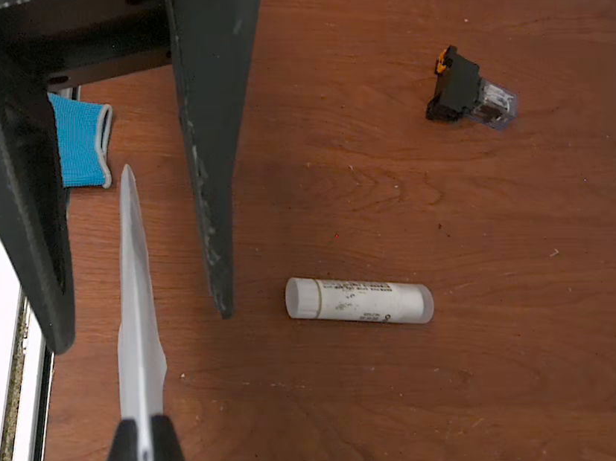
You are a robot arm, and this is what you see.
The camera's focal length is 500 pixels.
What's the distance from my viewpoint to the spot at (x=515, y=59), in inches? About 22.6 inches
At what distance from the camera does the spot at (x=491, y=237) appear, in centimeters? About 47.8 centimeters
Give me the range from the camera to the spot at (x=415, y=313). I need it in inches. About 15.8 inches
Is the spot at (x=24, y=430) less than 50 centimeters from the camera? Yes
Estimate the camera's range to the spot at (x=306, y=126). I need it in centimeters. About 45.1 centimeters
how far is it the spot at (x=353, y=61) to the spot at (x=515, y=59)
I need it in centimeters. About 17.3 centimeters
